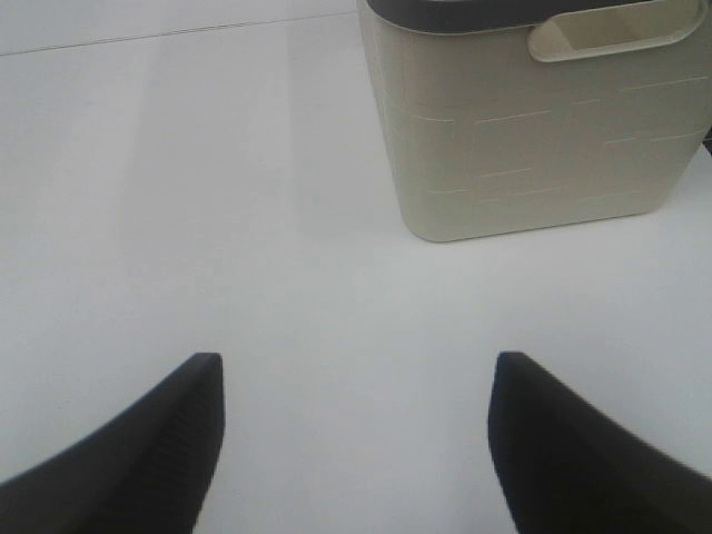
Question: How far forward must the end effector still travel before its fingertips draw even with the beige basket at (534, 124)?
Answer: About 241 millimeters

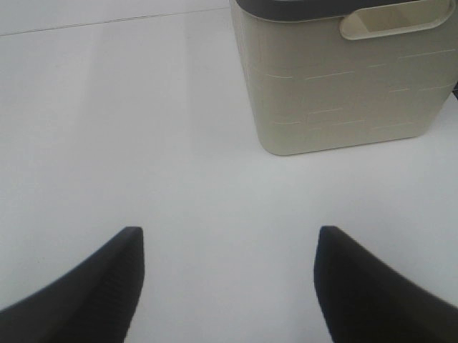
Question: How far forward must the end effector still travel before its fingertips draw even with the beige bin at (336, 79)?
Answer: About 240 millimeters

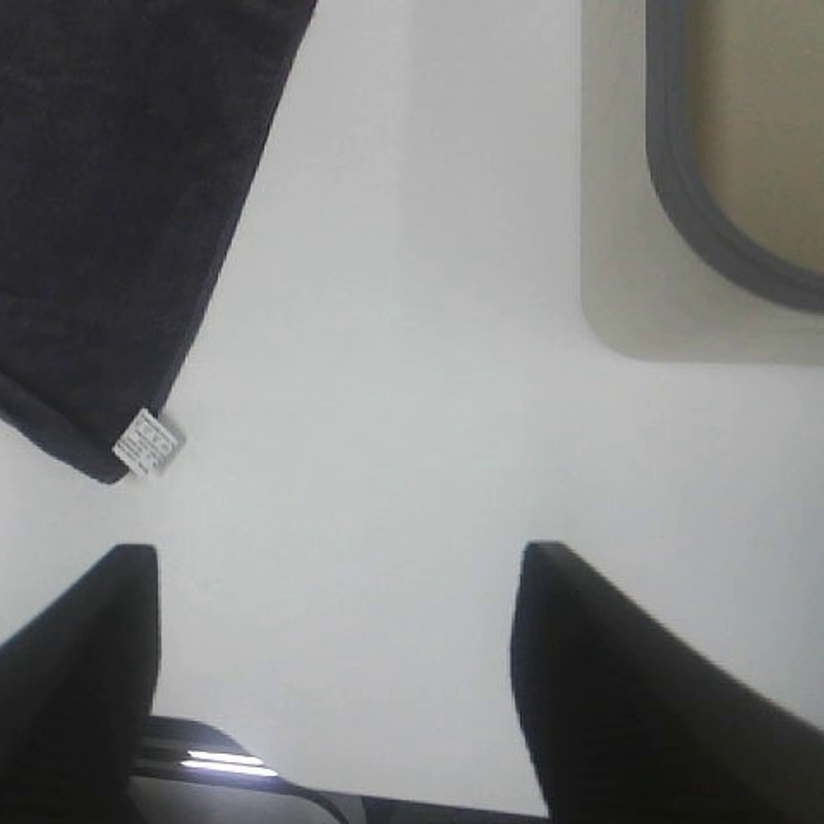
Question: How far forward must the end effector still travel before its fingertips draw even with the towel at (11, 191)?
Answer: About 358 millimeters

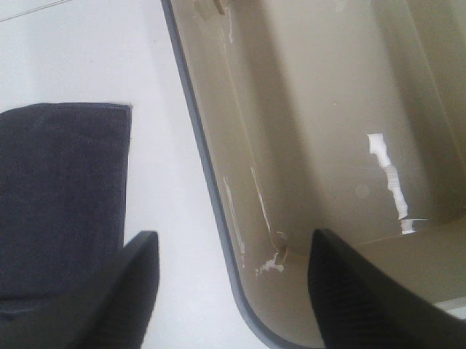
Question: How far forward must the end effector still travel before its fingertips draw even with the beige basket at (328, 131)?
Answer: About 277 millimeters

